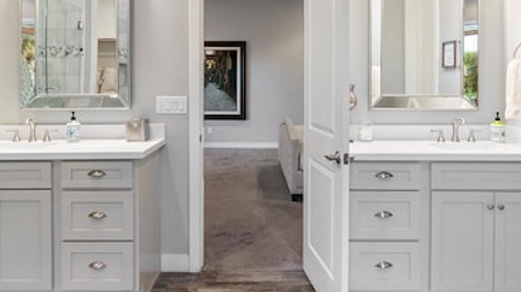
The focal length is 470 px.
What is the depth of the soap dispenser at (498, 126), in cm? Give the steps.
Edges: (498, 111), (498, 141)
Actual span ≈ 18.9 cm
Span in pixels = 141 - 111 = 30 px
Depth = focal length * actual span / span in pixels = 470 * 18.9 / 30 = 296.1 cm
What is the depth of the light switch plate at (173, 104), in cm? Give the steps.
Edges: (155, 105), (187, 105)
Actual span ≈ 20.9 cm
Span in pixels = 187 - 155 = 32 px
Depth = focal length * actual span / span in pixels = 470 * 20.9 / 32 = 307.0 cm
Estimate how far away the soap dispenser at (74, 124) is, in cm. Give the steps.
Edges: (73, 111), (72, 141)
Actual span ≈ 19.2 cm
Span in pixels = sqrt((73 - 72)^2 + (141 - 111)^2) = 30 px
Depth = focal length * actual span / span in pixels = 470 * 19.2 / 30 = 300.8 cm
